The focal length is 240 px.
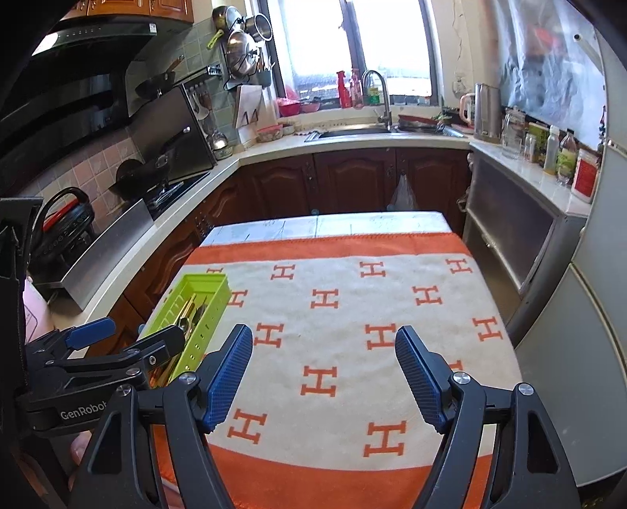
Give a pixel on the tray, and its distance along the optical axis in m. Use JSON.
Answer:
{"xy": [206, 279], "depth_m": 0.452}

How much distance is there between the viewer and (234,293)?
456mm

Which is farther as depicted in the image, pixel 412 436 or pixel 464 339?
pixel 464 339

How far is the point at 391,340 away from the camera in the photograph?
1.047ft

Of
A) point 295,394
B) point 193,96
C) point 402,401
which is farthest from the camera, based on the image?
point 193,96

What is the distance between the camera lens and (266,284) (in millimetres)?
459

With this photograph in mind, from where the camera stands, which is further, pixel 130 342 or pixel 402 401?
pixel 130 342

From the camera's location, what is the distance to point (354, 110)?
4.304ft

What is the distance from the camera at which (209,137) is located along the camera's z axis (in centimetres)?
110.4

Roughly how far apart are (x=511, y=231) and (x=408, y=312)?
621 millimetres

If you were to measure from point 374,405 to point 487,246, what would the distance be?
893 millimetres

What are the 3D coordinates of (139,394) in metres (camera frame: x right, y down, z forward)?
(-0.071, 0.054, 0.065)

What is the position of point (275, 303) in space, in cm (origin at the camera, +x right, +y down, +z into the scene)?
(-6.8, 8.6, 41.5)

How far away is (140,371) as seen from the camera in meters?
0.077

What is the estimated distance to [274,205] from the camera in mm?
1187

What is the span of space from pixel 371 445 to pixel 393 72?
180.9cm

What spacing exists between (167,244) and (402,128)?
1.171 metres

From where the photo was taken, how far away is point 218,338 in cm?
37.2
